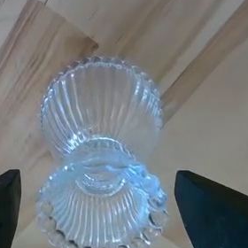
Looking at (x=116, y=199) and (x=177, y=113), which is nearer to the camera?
(x=116, y=199)

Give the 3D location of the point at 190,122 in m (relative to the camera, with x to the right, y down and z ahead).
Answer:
(0.037, -0.001, 0.173)

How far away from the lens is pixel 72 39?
15.2cm

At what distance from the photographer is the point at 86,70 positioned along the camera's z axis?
15.2 centimetres

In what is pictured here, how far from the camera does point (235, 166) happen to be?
18.6 cm

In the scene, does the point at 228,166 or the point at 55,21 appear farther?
the point at 228,166

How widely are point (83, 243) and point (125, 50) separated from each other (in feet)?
0.338

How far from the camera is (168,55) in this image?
0.521 feet

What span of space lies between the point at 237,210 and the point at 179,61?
10.0 cm

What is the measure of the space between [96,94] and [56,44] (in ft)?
0.120

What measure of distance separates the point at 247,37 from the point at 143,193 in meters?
0.111

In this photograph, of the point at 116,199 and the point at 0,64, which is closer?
the point at 116,199

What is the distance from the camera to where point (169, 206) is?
19.4 cm

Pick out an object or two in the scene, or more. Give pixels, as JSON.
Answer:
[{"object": "clear glass candle stick holder", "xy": [100, 157]}]

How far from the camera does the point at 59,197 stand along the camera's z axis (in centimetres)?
8.9

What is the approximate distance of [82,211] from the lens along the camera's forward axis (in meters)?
0.095

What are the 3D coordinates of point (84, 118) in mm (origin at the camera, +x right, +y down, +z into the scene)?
(-19, -3, 137)

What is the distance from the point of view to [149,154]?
17.5 cm
